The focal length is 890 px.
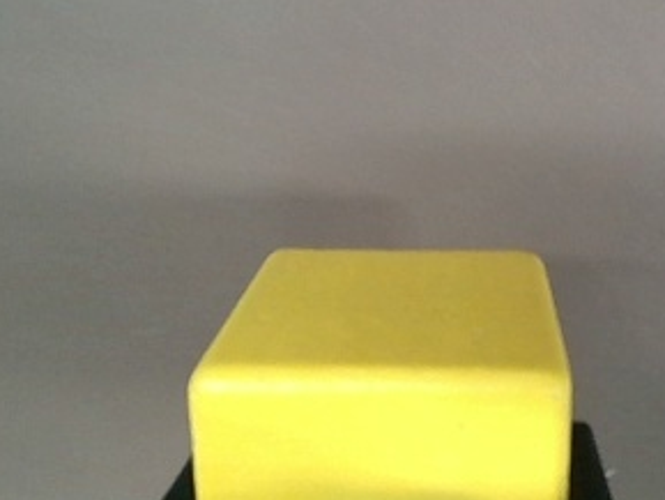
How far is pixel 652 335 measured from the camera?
0.697 feet

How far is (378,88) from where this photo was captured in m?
0.205

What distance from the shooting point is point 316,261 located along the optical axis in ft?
0.532

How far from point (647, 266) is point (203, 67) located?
0.115 meters

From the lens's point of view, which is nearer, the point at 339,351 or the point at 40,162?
the point at 339,351

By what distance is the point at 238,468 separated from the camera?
12.2cm

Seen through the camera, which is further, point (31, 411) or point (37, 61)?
point (31, 411)

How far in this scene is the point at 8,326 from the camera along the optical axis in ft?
0.778

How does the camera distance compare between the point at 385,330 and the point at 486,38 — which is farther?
the point at 486,38

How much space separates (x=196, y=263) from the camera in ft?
0.737

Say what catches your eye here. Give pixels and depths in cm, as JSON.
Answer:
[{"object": "block", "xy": [380, 475], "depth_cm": 11.9}]

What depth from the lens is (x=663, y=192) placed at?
0.202 meters

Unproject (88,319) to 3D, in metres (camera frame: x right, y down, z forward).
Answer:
(-0.059, 0.016, 0.233)

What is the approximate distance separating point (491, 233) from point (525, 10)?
5.3cm

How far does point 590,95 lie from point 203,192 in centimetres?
9.4

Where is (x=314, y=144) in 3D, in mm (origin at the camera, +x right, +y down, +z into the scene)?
(-4, -25, 212)

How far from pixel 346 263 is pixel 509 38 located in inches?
2.88

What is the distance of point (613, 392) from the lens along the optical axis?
21.8 centimetres
